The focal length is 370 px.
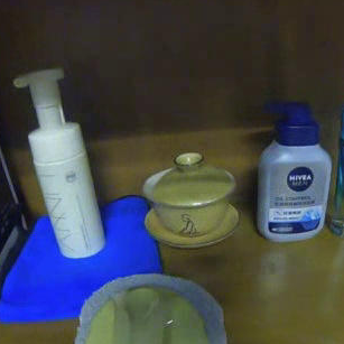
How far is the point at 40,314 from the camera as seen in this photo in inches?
9.66

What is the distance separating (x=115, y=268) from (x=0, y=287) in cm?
11.0

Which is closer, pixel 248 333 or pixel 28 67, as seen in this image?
pixel 248 333

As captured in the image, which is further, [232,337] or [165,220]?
[165,220]

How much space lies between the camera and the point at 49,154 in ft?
0.886

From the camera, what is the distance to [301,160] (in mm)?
280

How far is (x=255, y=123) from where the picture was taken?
37.0 cm

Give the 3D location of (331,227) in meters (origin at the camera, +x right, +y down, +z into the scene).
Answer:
(0.153, 0.055, 0.324)

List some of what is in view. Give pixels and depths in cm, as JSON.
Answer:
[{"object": "blue cloth", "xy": [74, 268], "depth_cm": 27.9}]

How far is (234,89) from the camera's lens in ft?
1.168

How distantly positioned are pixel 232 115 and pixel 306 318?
23.2cm

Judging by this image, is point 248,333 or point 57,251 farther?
point 57,251

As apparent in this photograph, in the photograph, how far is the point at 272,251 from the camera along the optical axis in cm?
30.7

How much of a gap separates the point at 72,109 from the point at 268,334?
296 millimetres

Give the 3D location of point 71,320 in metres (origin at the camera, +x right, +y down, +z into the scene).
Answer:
(-0.076, 0.127, 0.248)

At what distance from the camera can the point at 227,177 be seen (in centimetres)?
32.5

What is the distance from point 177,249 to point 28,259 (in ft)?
0.438

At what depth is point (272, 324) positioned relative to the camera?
8.98 inches
